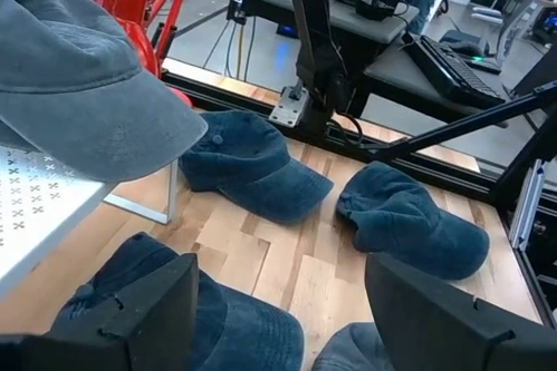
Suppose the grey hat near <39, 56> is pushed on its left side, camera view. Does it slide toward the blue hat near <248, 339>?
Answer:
Yes.
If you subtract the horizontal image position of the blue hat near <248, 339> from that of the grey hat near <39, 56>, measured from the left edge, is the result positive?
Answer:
No.
